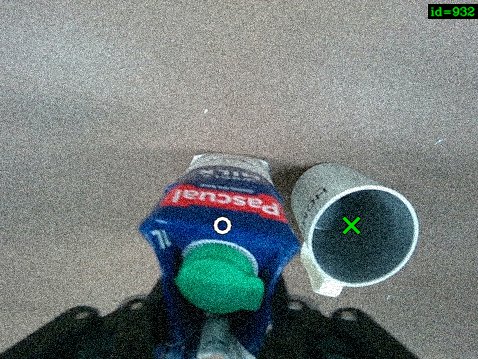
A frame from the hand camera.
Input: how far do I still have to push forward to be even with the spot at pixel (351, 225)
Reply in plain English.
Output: Ignoring sideways offset, the spot at pixel (351, 225) is ahead of the fingertips along the gripper's axis by 12.7 cm.
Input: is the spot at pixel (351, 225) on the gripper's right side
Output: Yep
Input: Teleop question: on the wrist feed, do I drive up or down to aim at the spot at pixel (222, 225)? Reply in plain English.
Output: To face the spot at pixel (222, 225) head-on, the arm should shift in its camera frame up.
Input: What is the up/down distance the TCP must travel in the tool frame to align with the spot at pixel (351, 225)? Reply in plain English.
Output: To bring the jaws onto the spot at pixel (351, 225) vertically in the wrist view, the gripper should travel 0.8 cm up.
